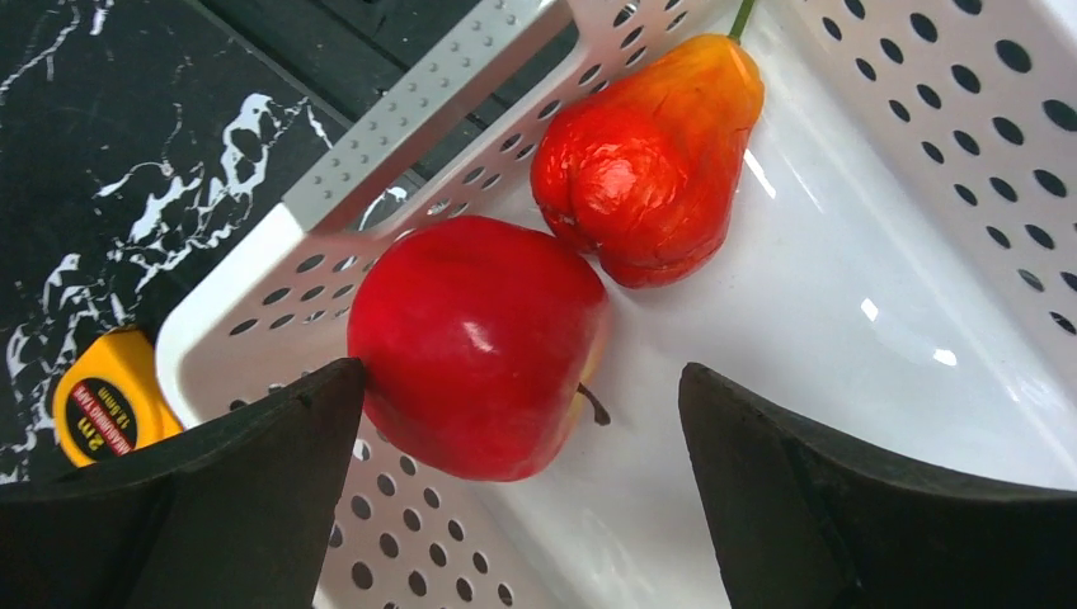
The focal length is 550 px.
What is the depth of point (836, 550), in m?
0.075
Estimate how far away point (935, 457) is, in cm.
18.0
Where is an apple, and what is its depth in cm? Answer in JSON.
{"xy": [480, 316], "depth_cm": 13.1}
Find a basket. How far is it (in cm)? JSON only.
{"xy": [880, 301], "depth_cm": 17.8}
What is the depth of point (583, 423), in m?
0.205
